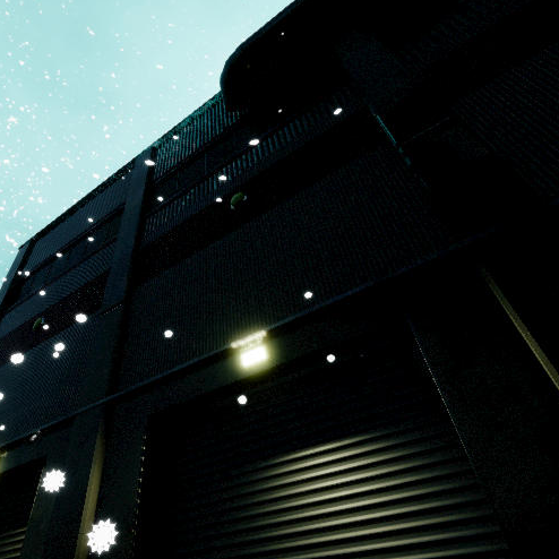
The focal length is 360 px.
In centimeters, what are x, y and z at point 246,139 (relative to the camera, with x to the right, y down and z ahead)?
(-101, -410, 1030)

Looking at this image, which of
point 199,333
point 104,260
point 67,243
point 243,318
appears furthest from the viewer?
point 67,243

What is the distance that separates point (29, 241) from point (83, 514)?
14235mm

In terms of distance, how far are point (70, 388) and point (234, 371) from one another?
16.4 feet

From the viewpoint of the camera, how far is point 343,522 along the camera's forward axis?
15.1 ft

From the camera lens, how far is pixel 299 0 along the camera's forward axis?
9.60 metres

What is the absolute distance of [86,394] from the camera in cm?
768

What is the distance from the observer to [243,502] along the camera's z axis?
5.35 metres

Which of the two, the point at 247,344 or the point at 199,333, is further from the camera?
the point at 199,333

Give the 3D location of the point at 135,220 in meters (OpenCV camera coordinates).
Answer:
(-4.53, -1.87, 10.85)

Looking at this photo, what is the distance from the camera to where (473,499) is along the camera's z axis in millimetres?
4119

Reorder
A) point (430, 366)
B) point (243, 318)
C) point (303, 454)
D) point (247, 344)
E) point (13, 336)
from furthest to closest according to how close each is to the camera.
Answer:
point (13, 336), point (243, 318), point (247, 344), point (303, 454), point (430, 366)

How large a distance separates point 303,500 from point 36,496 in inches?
233

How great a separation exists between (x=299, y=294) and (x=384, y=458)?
8.69 feet

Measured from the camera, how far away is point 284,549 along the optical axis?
4790mm

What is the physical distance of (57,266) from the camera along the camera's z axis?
528 inches

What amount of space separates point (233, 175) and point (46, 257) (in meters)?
9.88

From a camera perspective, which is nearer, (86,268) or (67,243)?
(86,268)

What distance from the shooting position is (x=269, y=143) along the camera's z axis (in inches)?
364

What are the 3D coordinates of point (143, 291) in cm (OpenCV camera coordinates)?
(-349, 28, 894)

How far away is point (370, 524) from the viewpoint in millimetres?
4465

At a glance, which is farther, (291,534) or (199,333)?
(199,333)

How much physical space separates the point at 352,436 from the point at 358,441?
10 centimetres
